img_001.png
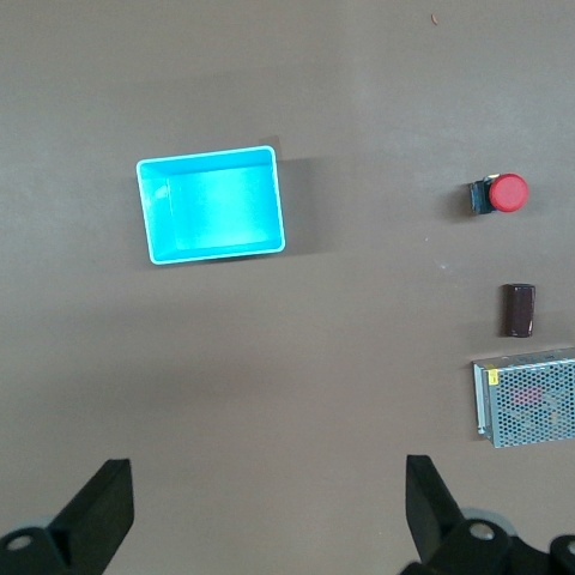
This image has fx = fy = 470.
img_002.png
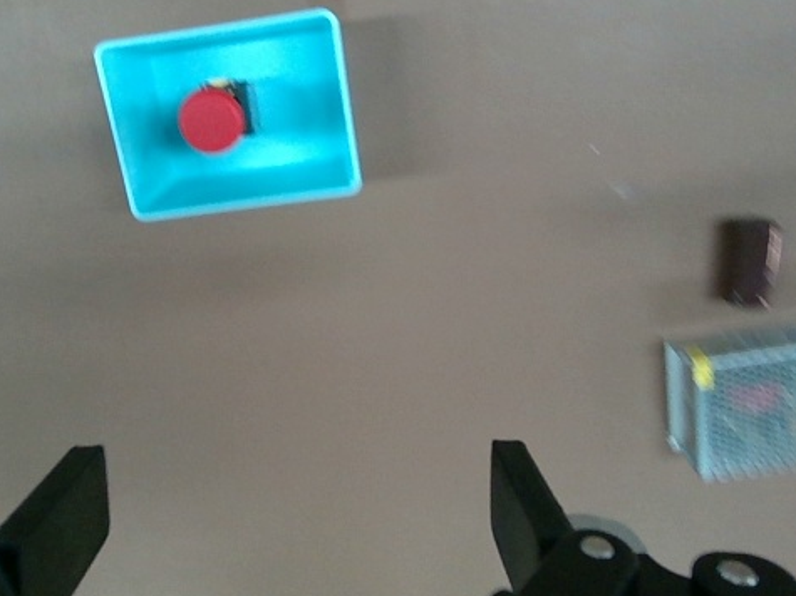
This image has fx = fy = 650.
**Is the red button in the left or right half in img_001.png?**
right

